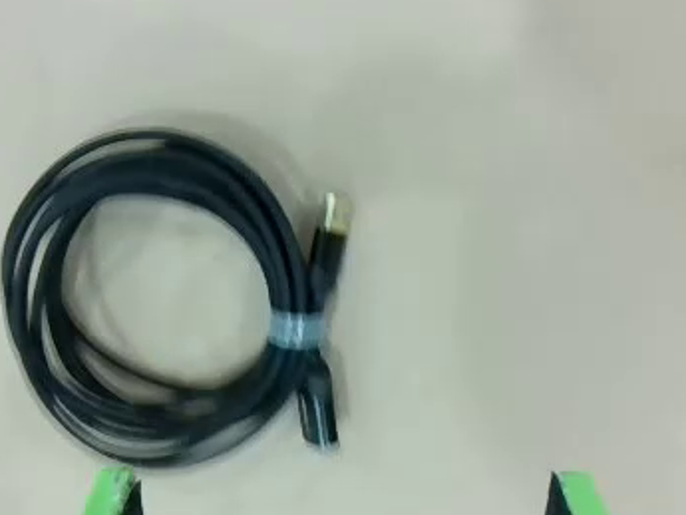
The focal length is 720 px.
The photo places the spot at pixel <675, 313> at a depth of 0.248 m.
The photo places the spot at pixel <392, 219> at a depth of 0.254 m.
The photo places the spot at pixel <16, 94> at a depth of 0.260 m.
The photo places the spot at pixel <90, 356> at a depth of 0.277 m.
